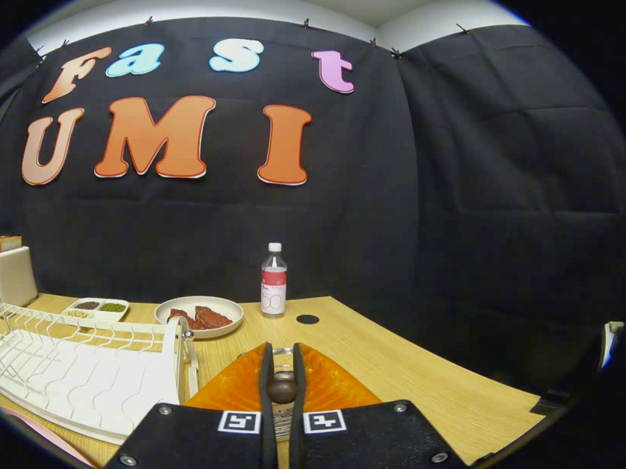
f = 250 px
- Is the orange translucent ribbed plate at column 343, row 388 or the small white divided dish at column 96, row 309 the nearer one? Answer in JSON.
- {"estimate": "orange translucent ribbed plate"}
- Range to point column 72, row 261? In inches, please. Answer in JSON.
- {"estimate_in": 18.2}
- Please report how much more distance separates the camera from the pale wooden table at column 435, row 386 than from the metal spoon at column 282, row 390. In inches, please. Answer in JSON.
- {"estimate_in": 7.1}
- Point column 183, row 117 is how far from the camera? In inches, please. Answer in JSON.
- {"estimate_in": 22.6}
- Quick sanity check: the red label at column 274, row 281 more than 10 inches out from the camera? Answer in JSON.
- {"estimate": true}
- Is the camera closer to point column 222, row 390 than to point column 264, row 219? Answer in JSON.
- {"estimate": true}
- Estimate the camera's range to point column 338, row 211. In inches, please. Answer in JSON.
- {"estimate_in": 30.8}
